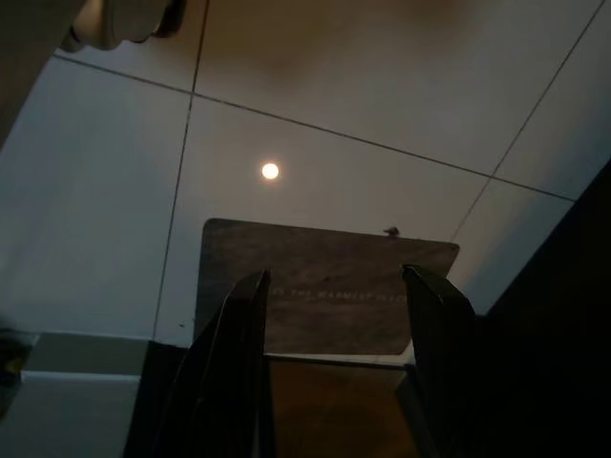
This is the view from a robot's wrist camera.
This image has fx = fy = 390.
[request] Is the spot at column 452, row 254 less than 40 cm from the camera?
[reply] nope
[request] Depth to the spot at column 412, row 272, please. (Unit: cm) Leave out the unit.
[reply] 10.8
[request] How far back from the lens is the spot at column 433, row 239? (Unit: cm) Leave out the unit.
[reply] 79.7
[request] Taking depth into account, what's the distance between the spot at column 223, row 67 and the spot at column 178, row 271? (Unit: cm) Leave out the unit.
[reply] 39.4
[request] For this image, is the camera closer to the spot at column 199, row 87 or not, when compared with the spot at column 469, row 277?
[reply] yep
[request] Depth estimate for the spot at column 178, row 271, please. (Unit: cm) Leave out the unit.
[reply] 74.4
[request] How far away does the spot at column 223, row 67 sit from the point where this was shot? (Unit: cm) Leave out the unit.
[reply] 54.0
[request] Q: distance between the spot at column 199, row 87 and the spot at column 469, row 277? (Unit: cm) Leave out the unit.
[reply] 68.8
